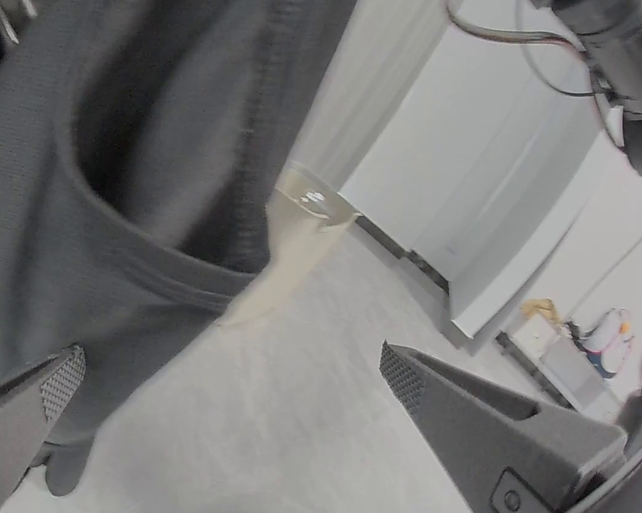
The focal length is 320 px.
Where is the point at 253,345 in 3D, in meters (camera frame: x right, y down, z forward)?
(-0.153, 0.217, 0.749)

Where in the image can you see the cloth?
(154,89)

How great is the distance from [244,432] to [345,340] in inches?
21.62

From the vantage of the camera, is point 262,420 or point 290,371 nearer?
point 262,420

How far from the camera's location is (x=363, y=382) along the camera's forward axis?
3.089 feet

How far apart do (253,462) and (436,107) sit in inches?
94.16

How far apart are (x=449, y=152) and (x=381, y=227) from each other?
29.41 inches

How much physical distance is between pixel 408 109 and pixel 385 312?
1.570m

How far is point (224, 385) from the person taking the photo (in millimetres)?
603

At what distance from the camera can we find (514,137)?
208.7cm

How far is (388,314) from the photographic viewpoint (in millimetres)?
1476

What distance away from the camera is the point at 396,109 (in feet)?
7.446

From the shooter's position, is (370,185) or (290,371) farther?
(370,185)

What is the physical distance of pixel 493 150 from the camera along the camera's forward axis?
2.148 meters

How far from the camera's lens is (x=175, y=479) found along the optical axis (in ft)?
1.314

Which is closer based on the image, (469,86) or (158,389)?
(158,389)

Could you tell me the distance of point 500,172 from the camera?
2180 mm

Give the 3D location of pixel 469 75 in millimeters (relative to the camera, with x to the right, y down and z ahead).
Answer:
(1154, -1225, 2047)
